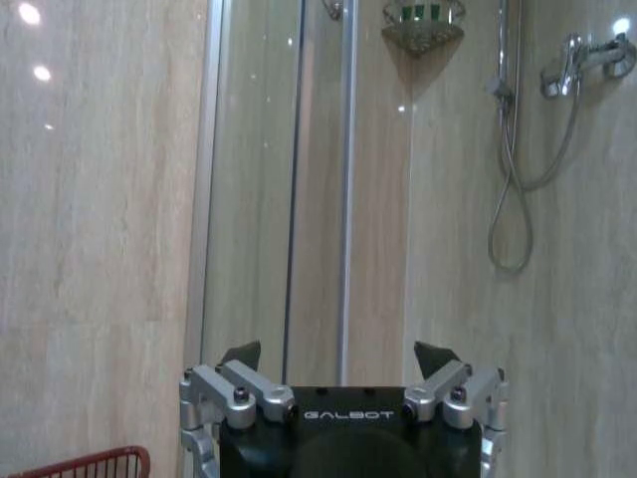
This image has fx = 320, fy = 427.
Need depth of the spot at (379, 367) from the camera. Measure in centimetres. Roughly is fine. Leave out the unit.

127

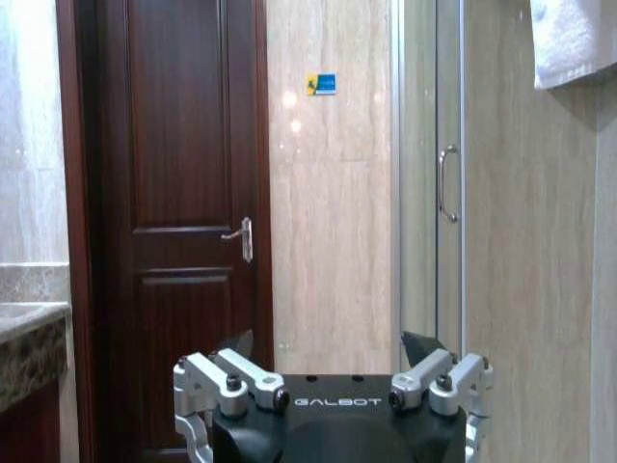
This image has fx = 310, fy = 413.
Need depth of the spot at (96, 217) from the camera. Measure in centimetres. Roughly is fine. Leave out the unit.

136

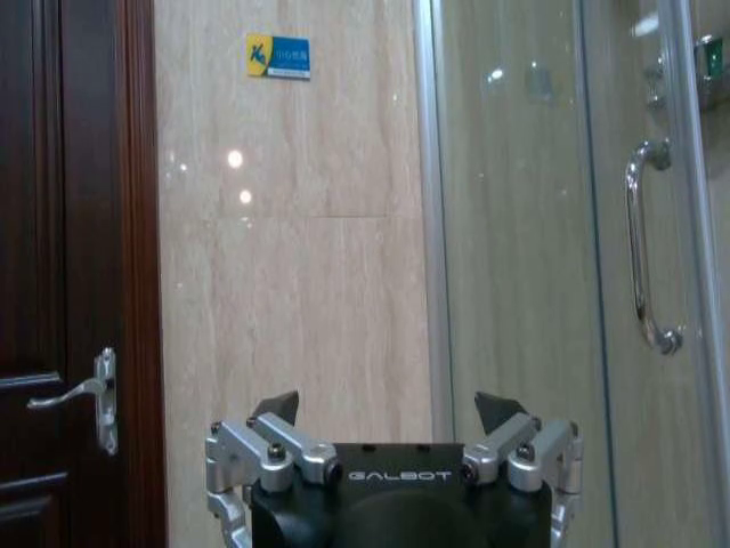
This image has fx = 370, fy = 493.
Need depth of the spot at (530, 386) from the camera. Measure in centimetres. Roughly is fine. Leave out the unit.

55

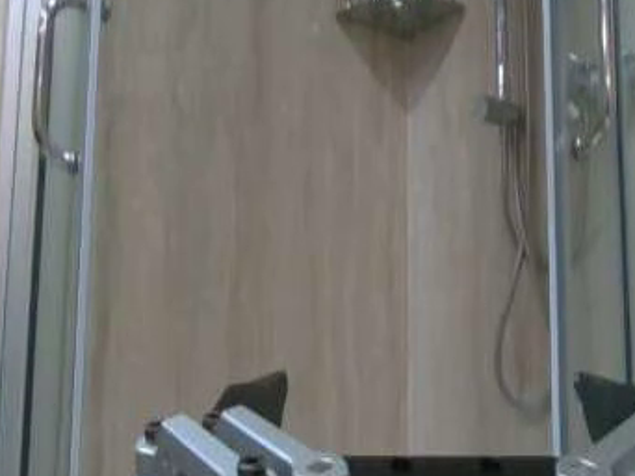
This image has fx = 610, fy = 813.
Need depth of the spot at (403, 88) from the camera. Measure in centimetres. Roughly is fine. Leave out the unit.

157

